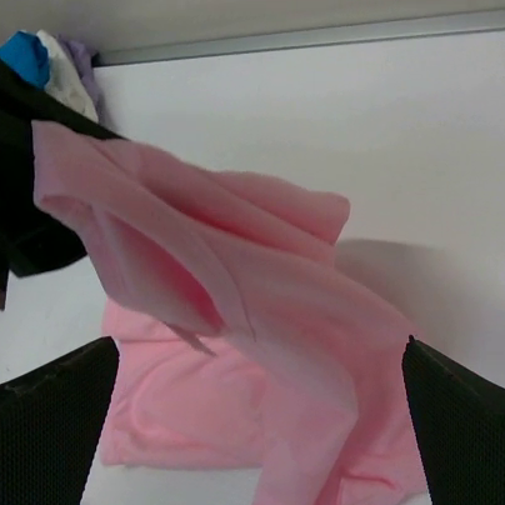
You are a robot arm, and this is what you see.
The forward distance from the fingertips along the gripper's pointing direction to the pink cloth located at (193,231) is 0.063 metres.
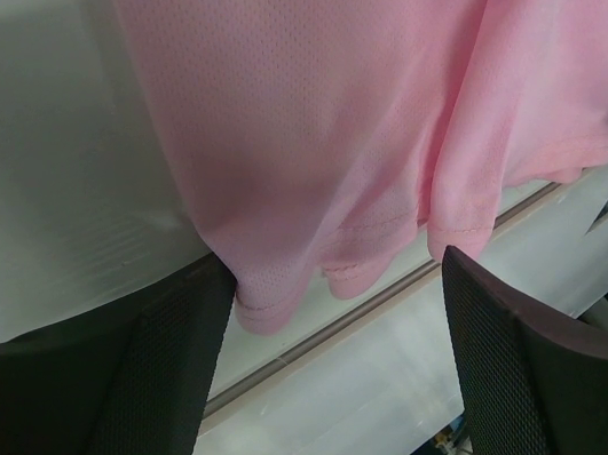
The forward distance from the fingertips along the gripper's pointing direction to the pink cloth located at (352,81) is 0.013 metres.
